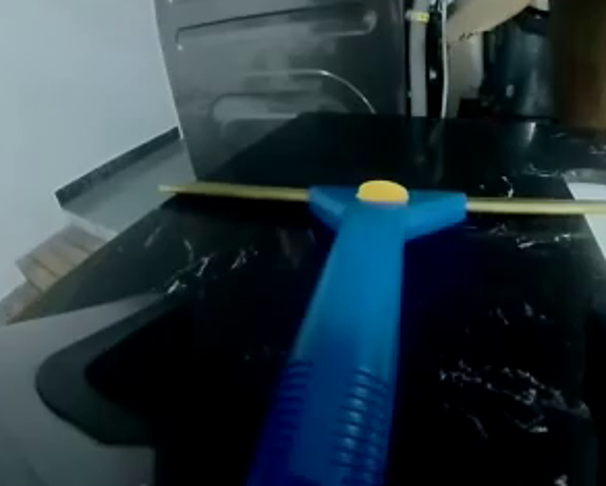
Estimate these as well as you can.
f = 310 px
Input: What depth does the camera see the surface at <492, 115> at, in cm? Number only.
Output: 70.9
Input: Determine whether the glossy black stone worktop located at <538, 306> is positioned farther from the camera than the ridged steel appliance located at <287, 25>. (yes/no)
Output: no
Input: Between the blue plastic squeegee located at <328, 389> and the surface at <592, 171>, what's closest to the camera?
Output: blue plastic squeegee located at <328, 389>
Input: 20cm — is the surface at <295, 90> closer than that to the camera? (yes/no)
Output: no
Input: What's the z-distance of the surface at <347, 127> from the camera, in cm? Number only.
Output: 31.0
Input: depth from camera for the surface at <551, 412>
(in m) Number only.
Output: 0.082
